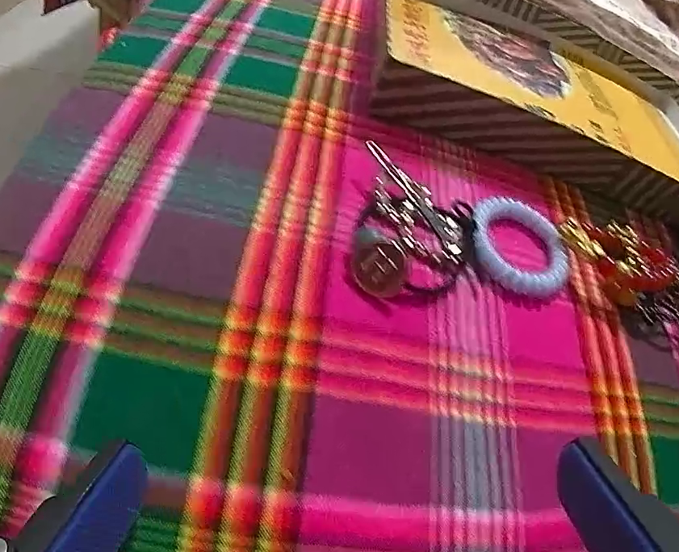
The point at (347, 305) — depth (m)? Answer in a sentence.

From where the picture was taken, the point at (347, 305) is about 0.173 metres away.

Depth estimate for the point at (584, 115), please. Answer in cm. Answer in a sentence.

From the lens, the point at (584, 115) is about 32.6 centimetres away.

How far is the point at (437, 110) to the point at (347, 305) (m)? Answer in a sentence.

The vector from the point at (437, 110) to the point at (347, 305) has a length of 0.124 metres.

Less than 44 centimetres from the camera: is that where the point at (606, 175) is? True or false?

True.

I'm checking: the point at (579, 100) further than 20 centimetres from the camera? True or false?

True.

